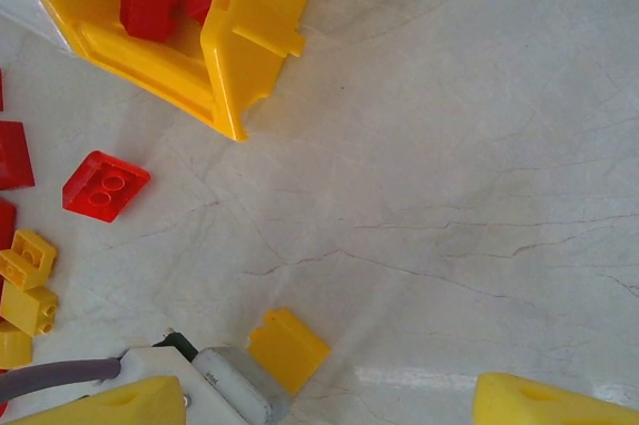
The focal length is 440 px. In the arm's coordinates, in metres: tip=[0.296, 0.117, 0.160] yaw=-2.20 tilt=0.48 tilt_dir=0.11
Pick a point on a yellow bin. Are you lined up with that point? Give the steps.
Yellow bin: pixel (226, 76)
Where the gripper would land: (418, 267)
Error right in the picture ≈ -0.072 m
Error up in the picture ≈ 0.091 m
Picture right, in the arm's axes = (cos(yaw), sin(yaw)) = (cos(-2.20), sin(-2.20)) = (-0.589, -0.808)
Picture up, in the arm's axes = (-sin(yaw), cos(yaw)) = (0.808, -0.589)
Move = error right × picture right + error up × picture up = -0.072 × (-0.589, -0.808) + 0.091 × (0.808, -0.589) = (0.116, 0.005) m
Target = tip + move = (0.296, 0.117) + (0.116, 0.005) = (0.412, 0.122) m
Length of the move = √(0.116² + 0.005²) = 0.116 m
Lined up (within 0.02 m)? 0.116 ≥ 0.02, so no
